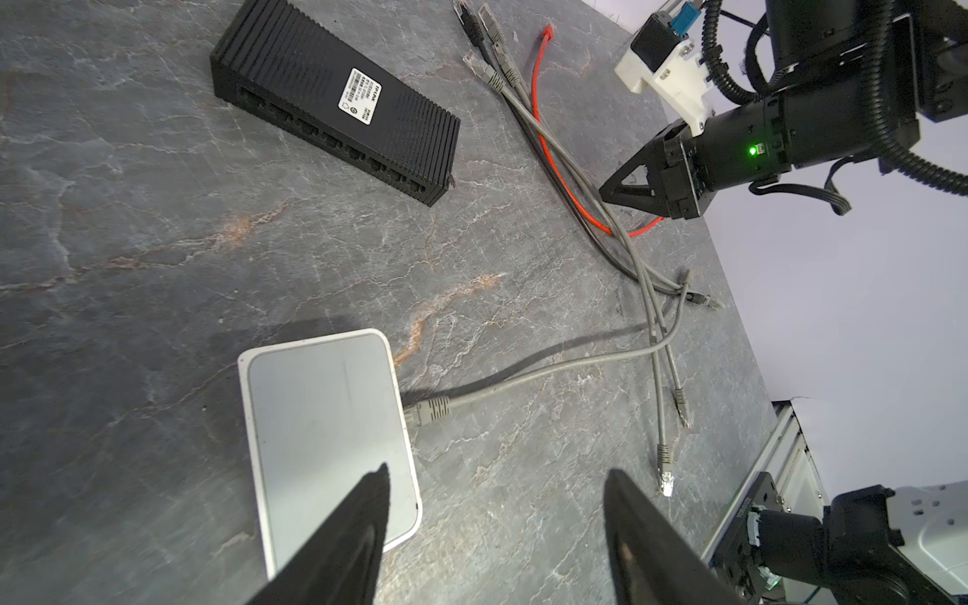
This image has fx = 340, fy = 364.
the white switch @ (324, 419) side relative to gripper (left/right): left
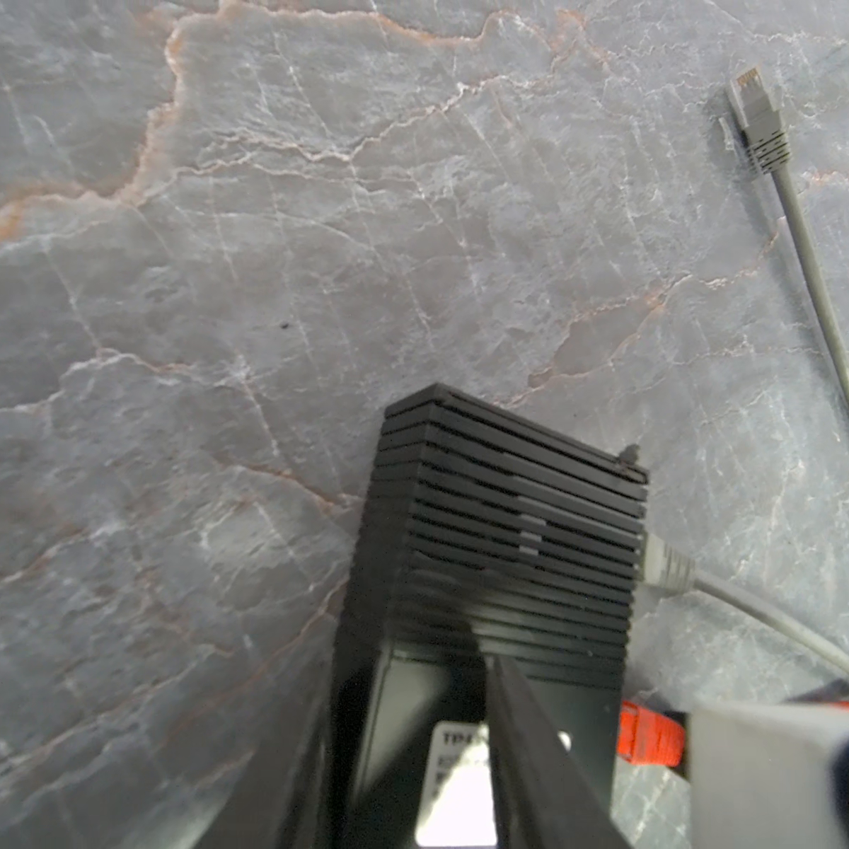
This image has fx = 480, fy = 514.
the red plug @ (647, 730) side relative to gripper (left/right): right
